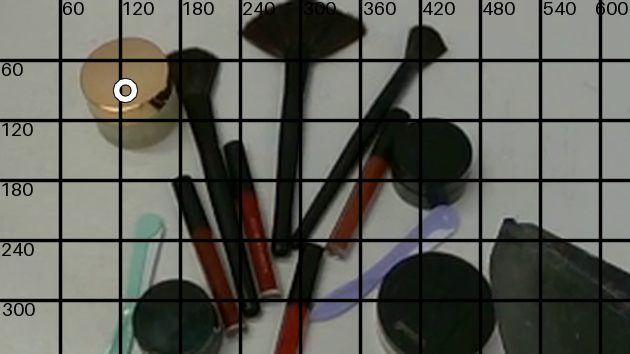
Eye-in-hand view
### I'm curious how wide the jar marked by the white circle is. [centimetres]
5.1 cm.

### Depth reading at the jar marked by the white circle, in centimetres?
53.2 cm.

